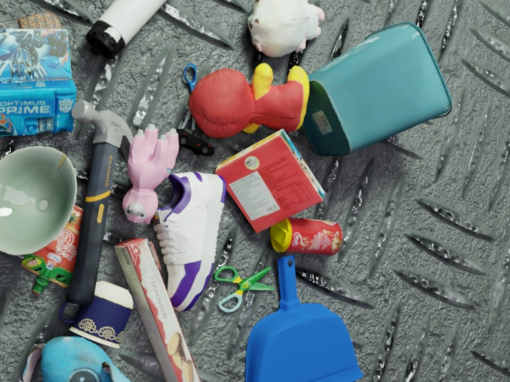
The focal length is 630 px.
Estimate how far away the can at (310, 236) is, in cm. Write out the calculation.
Edge pixels: (269, 234), (342, 238)
Physical size parallel to the image plane ≈ 13.8 cm
Apparent size = sqrt((342 - 269)^2 + (238 - 234)^2) = 73 px
Distance = focal length * physical size / apparent size = 630 * 13.8 / 73 = 119.1 cm
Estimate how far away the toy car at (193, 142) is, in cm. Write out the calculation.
Edge pixels: (176, 129), (214, 151)
Physical size parallel to the image plane ≈ 7.9 cm
Apparent size = sqrt((214 - 176)^2 + (151 - 129)^2) = 44 px
Distance = focal length * physical size / apparent size = 630 * 7.9 / 44 = 113.1 cm
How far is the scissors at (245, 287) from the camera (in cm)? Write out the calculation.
Edge pixels: (214, 271), (270, 271)
Physical size parallel to the image plane ≈ 10.2 cm
Apparent size = 270 - 214 = 56 px
Distance = focal length * physical size / apparent size = 630 * 10.2 / 56 = 114.8 cm
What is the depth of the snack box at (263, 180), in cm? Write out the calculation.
Edge pixels: (247, 147), (292, 216)
Physical size parallel to the image plane ≈ 14.7 cm
Apparent size = sqrt((292 - 247)^2 + (216 - 147)^2) = 82 px
Distance = focal length * physical size / apparent size = 630 * 14.7 / 82 = 112.9 cm
